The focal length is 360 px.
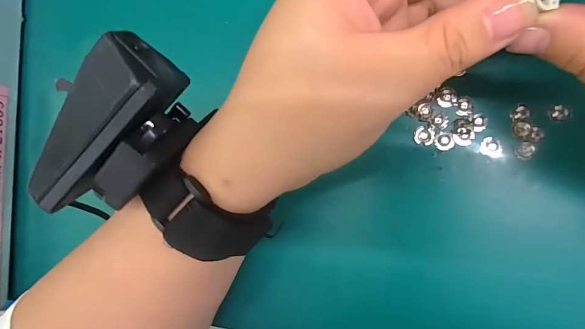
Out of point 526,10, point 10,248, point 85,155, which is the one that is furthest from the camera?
point 10,248

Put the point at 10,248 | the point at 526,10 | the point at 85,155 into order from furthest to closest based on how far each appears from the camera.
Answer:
1. the point at 10,248
2. the point at 85,155
3. the point at 526,10

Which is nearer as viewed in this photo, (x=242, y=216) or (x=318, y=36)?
(x=318, y=36)

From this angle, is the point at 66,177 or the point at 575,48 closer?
the point at 575,48

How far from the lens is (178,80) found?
14.2 centimetres

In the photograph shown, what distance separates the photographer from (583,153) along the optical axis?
0.196 metres

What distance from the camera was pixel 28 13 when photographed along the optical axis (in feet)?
0.877

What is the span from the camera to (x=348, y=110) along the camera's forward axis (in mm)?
112

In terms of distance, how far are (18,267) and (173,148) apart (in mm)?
209

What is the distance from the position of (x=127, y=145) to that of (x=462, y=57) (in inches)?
4.53

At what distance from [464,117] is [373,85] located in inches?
4.19

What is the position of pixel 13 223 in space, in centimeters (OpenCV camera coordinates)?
(-19.5, 4.1, 26.2)

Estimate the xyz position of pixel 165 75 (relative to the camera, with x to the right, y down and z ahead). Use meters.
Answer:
(-0.045, -0.032, 0.133)

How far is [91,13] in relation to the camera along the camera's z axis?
0.282m

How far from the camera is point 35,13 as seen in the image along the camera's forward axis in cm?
27.0

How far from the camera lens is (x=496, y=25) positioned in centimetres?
11.0

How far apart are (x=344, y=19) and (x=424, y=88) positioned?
34mm

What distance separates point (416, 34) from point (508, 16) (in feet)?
0.092

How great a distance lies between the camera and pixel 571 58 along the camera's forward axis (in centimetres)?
11.0

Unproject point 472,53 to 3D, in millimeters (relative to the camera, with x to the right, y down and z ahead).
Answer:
(59, -36, 114)

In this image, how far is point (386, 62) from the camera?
0.355ft

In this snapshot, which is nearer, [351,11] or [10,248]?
[351,11]

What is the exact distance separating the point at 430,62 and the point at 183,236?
0.358 ft
